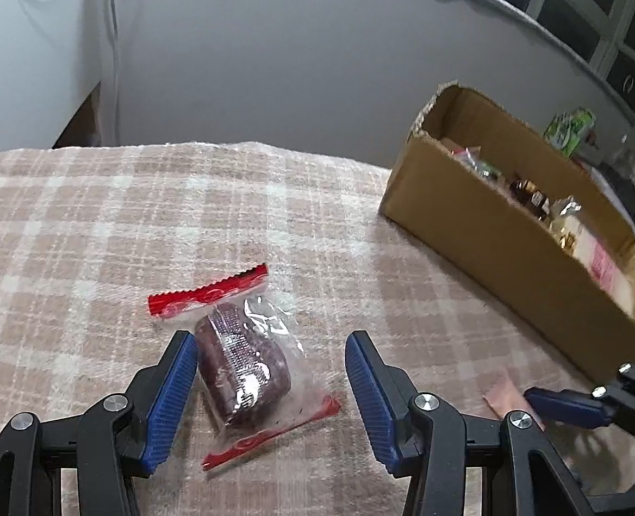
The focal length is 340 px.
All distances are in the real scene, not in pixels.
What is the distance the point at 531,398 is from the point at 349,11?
1.995 ft

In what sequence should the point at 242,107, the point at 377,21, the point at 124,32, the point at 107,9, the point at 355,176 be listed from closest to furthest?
the point at 355,176 → the point at 107,9 → the point at 124,32 → the point at 377,21 → the point at 242,107

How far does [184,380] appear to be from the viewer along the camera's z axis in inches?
3.85

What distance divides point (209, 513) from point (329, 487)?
4.8cm

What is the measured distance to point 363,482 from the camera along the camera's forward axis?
0.382 feet

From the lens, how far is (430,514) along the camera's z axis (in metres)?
0.04

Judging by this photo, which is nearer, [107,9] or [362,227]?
[362,227]

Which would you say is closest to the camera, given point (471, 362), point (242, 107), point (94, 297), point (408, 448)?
point (408, 448)

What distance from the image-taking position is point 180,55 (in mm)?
485

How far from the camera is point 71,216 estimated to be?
14.9cm

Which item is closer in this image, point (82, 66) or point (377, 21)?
point (82, 66)

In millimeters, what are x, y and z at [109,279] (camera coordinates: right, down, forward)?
(-99, 11, 137)

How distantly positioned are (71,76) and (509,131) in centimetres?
59.1

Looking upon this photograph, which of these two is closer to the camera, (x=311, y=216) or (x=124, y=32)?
(x=311, y=216)

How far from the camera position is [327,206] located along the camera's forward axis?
0.20 meters

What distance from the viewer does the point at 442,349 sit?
165mm

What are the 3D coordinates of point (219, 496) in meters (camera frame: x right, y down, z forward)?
(-0.033, 0.090, 0.099)

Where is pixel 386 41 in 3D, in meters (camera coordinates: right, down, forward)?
(0.144, -0.405, 0.529)

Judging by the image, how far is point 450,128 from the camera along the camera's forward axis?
29.4cm

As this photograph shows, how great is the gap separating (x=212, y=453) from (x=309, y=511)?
45mm

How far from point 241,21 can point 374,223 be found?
487mm

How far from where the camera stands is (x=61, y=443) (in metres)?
0.05

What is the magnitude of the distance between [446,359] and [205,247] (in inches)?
5.45
